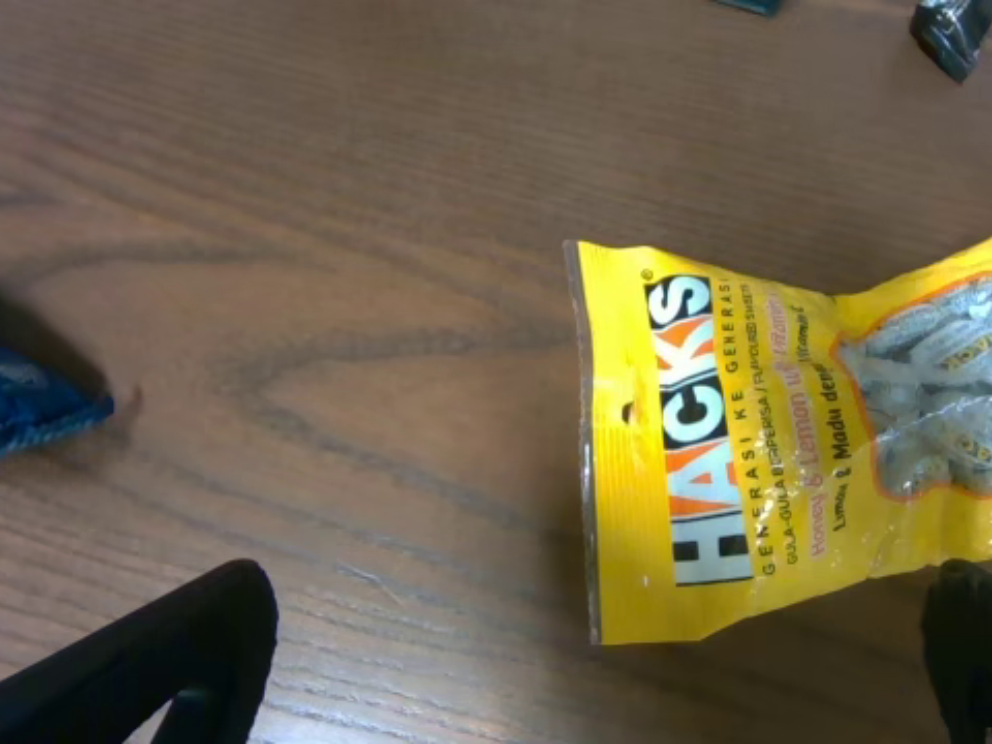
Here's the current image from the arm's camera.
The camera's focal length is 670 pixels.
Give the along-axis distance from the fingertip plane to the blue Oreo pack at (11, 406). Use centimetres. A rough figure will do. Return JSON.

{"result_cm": 9}

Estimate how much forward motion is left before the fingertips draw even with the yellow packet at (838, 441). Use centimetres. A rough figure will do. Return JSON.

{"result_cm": 8}

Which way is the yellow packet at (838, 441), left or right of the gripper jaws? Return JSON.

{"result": "right"}

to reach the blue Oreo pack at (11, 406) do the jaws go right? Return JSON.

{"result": false}

